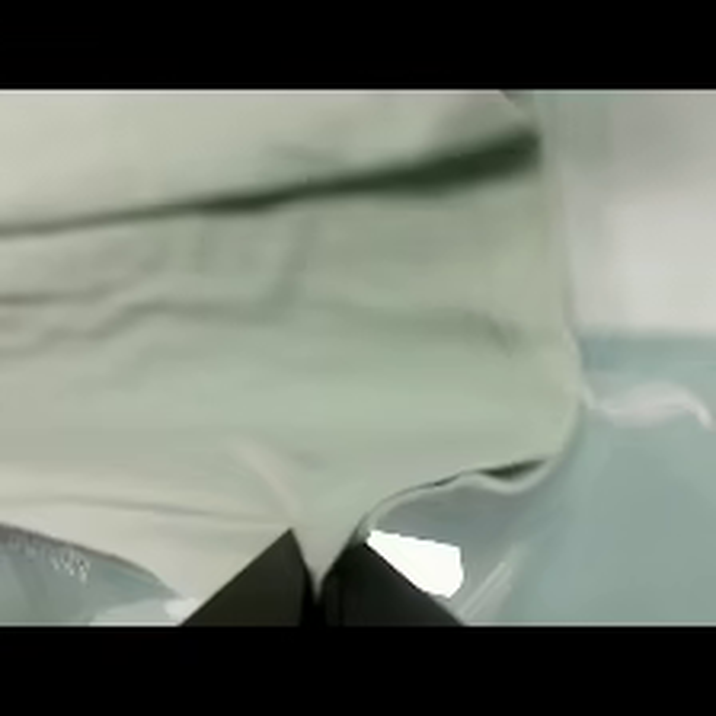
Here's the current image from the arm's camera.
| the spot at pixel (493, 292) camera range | 22.0 centimetres. |
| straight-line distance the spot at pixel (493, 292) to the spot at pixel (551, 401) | 3.7 centimetres. |
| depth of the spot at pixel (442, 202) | 21.8 centimetres. |
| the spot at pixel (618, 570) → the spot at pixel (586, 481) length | 3.0 centimetres. |
